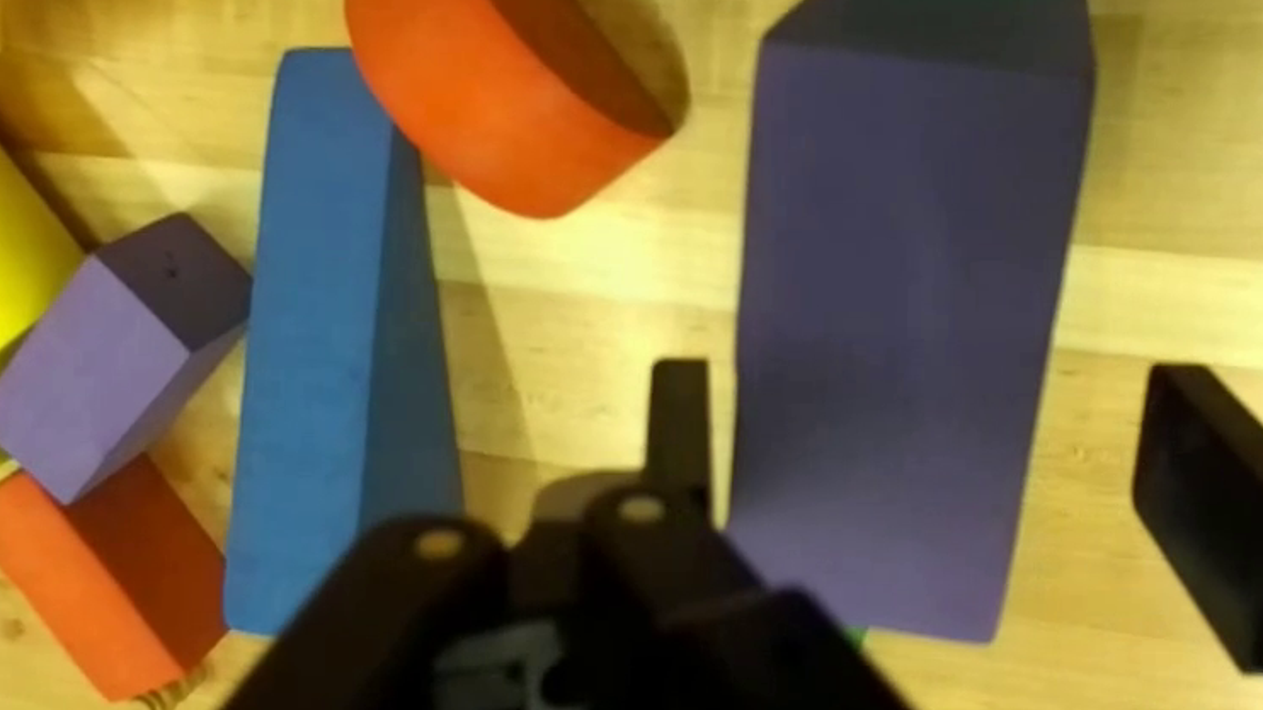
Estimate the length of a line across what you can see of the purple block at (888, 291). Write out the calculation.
Physical span ~ 3.5 cm
Opposite edges: (745, 274), (1054, 312)
Span in the image = sqrt((1054 - 745)**2 + (312 - 274)**2) = 311 px
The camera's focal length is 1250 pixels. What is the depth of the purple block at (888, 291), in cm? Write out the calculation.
Depth = focal length * physical span / span in the image = 1250 * 3.5 / 311 = 14.1 cm
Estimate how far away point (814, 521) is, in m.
0.156
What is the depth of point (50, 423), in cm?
34.4
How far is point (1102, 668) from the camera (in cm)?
32.9
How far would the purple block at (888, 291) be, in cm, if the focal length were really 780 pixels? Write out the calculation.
Depth = focal length * physical span / span in the image = 780 * 3.5 / 311 = 8.8 cm
